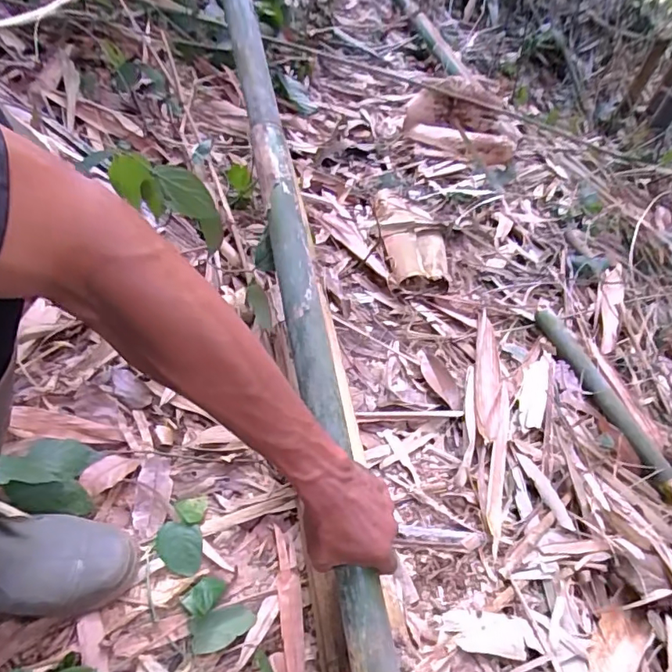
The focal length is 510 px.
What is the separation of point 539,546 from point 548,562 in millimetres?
21

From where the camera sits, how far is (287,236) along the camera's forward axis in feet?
1.888

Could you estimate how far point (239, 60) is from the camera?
0.713m

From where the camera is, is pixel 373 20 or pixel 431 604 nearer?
pixel 431 604

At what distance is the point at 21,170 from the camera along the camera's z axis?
238mm

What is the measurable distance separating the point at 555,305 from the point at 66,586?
930 mm

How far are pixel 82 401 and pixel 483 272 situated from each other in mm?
760

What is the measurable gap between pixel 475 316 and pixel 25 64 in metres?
0.908

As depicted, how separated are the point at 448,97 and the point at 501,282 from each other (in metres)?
0.627

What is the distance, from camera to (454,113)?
1.418 m

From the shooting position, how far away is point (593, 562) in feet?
2.026

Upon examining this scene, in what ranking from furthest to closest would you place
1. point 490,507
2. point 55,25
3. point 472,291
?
point 55,25 → point 472,291 → point 490,507

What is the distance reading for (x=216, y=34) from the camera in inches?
49.35

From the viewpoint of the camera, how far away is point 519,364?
86.6cm

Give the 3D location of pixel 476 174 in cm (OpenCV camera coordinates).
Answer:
(35.3, -39.8, 129.3)

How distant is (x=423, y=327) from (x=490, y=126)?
851 mm

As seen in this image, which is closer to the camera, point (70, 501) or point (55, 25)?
point (70, 501)

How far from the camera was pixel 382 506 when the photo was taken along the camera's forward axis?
0.436m

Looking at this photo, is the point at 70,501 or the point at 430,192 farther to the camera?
the point at 430,192

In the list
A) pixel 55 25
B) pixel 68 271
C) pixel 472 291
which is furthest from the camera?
pixel 55 25

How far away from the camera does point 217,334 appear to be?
0.313 meters

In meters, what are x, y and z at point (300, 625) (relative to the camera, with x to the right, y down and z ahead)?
(-0.037, 0.309, 0.527)

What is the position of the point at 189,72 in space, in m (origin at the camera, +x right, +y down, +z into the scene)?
(-0.328, -0.593, 1.243)
